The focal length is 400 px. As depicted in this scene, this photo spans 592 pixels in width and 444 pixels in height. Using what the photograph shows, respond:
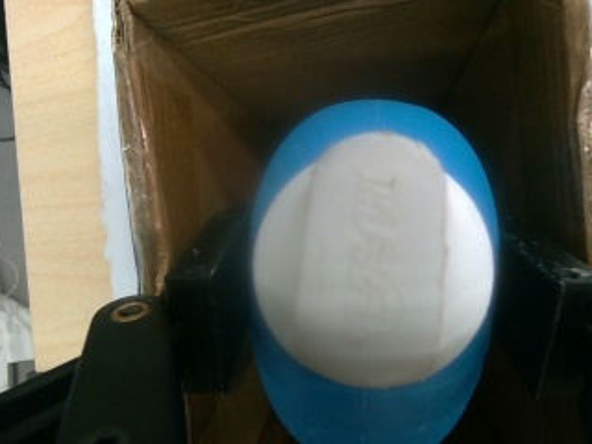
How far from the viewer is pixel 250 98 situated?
0.458ft

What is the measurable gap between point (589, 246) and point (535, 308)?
0.015 metres

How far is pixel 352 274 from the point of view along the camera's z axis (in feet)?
0.227

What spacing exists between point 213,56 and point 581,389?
4.67 inches

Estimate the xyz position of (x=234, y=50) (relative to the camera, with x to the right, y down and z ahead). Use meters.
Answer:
(-0.017, -0.048, 0.114)

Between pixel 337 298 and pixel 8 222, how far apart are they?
1.259 meters

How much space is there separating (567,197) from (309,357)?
0.212 feet

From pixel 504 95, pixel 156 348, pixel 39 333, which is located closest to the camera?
pixel 156 348

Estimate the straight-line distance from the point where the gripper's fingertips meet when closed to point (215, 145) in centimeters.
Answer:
5.8

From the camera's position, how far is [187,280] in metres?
0.073

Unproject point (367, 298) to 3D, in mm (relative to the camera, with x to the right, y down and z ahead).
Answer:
(12, 13, 68)

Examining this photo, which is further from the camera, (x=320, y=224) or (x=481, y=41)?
(x=481, y=41)

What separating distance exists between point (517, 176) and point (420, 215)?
3.7 cm

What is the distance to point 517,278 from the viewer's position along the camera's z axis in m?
0.078

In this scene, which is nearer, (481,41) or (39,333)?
(481,41)

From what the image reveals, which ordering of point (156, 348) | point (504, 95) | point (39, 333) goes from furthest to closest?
point (39, 333) → point (504, 95) → point (156, 348)

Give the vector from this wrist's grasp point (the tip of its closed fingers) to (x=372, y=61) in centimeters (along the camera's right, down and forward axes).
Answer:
(0.5, -5.3, 0.1)

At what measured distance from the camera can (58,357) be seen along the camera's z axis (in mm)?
307

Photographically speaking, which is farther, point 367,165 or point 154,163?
point 154,163

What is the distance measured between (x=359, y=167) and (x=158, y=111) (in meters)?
0.057

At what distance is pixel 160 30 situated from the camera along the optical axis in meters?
0.100

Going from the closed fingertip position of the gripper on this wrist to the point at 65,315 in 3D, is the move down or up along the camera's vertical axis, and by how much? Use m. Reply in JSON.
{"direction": "down", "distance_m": 0.061}

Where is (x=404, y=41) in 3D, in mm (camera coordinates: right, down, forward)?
(27, -45, 99)

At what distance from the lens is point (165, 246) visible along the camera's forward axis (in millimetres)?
81

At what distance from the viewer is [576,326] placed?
0.068 m

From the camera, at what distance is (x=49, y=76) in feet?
1.018

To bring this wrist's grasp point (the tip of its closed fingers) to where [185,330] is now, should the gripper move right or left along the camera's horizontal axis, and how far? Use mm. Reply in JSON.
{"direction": "left", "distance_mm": 38}
